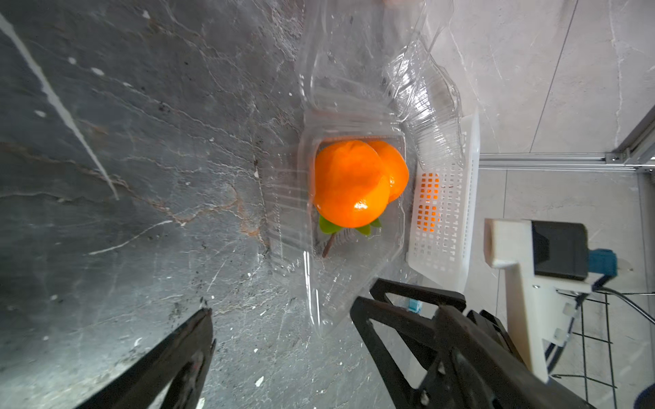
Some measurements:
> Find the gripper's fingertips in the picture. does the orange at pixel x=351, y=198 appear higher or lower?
In the picture, the orange at pixel x=351, y=198 appears higher than the gripper's fingertips.
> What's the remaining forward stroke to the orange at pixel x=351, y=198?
3.3 inches more.
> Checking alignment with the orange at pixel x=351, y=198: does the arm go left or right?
Right!
